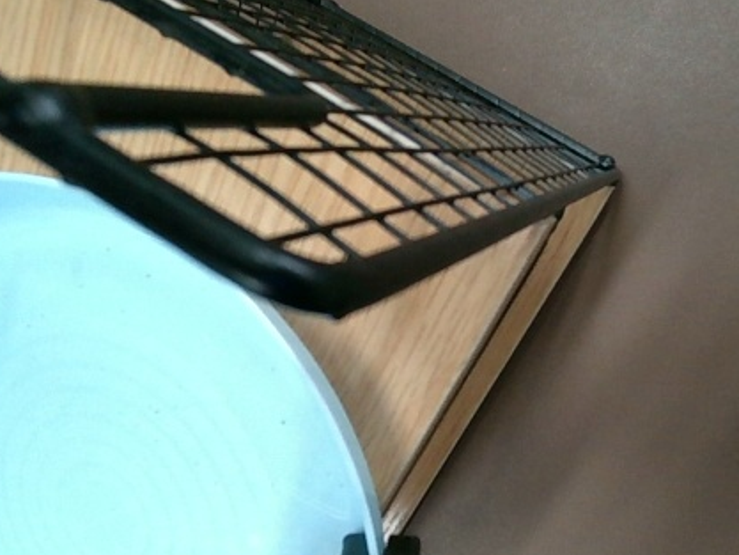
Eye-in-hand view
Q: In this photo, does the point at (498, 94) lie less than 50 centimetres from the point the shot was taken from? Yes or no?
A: Yes.
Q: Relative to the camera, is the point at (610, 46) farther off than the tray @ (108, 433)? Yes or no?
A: Yes.
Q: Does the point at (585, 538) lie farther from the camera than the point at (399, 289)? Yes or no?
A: Yes.
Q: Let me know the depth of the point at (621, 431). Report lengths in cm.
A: The point at (621, 431) appears at a camera distance of 29.2 centimetres.
